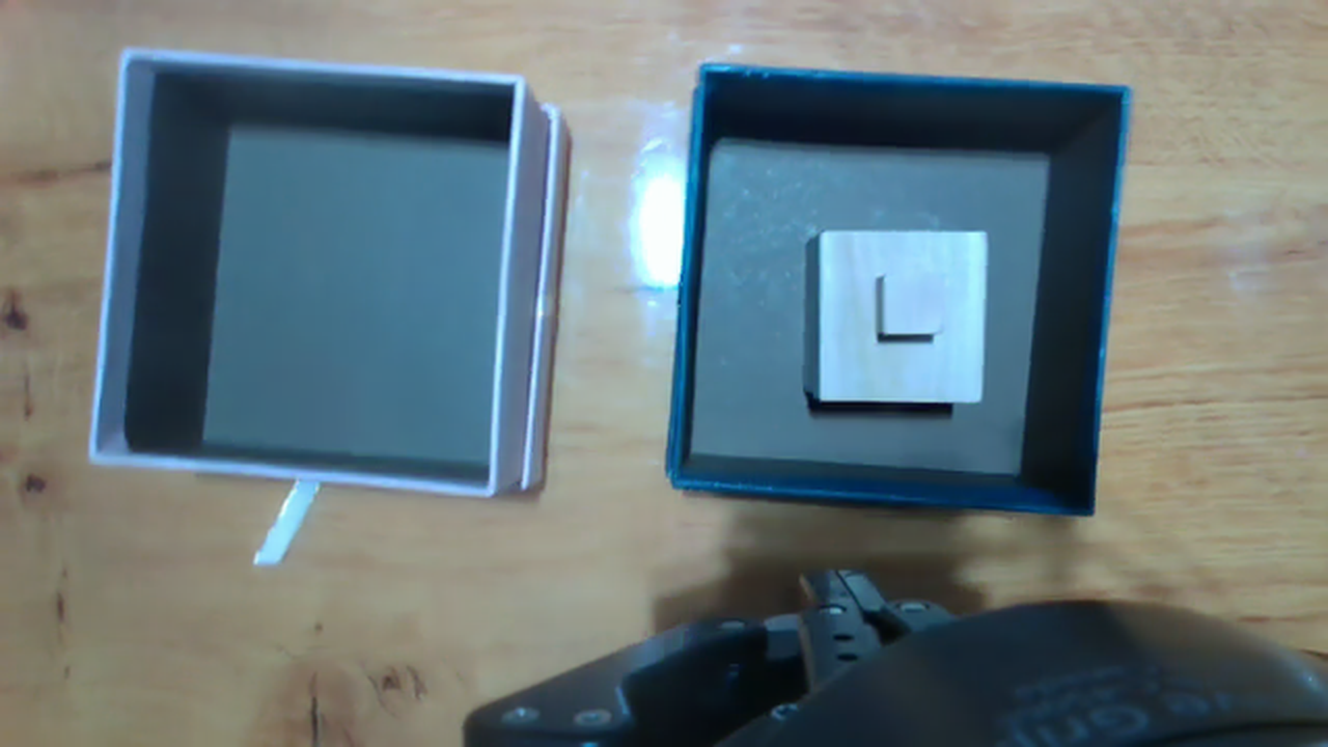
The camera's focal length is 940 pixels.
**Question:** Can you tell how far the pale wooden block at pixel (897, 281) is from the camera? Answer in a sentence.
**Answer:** The range from the camera to the pale wooden block at pixel (897, 281) is 12.6 in.

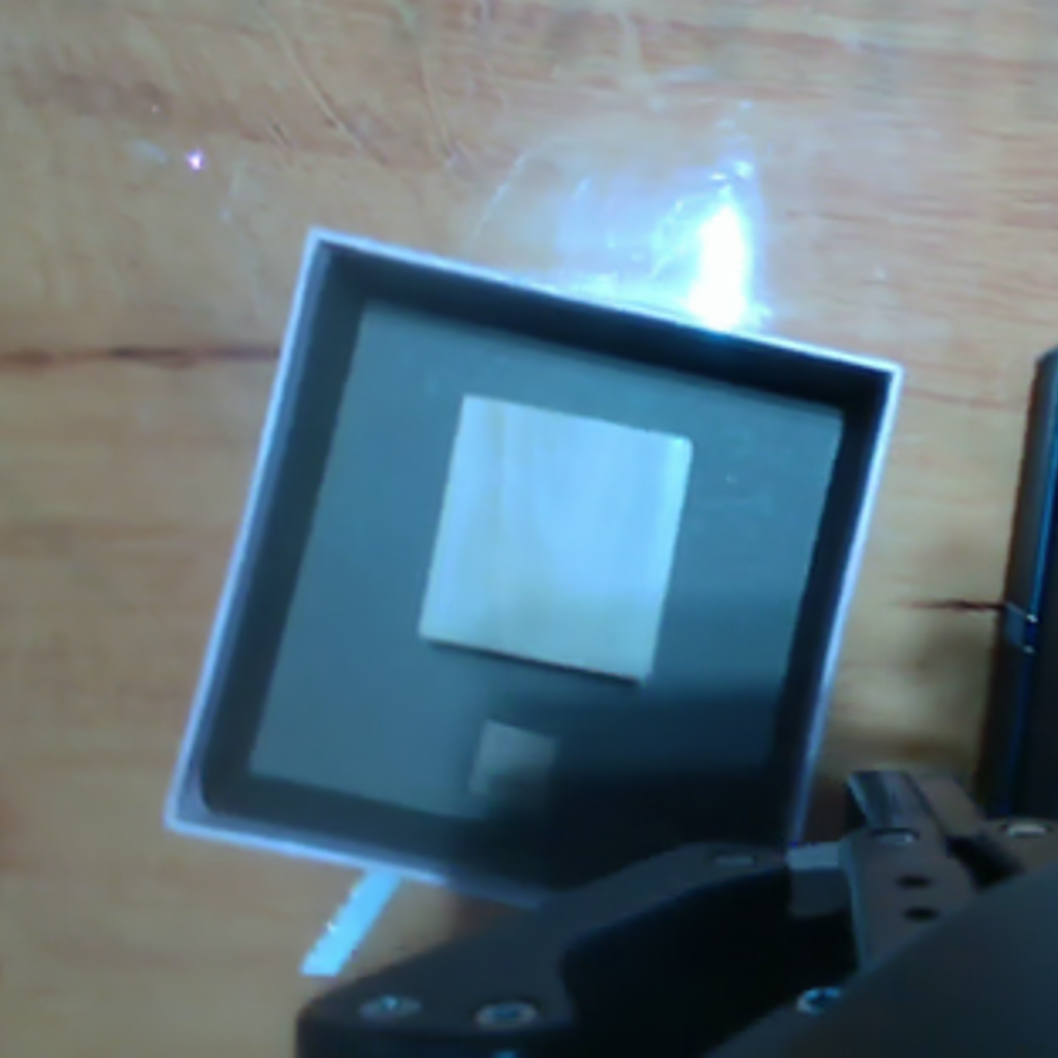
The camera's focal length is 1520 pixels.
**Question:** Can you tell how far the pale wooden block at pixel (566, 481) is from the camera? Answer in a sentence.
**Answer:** The range from the camera to the pale wooden block at pixel (566, 481) is 14.6 in.

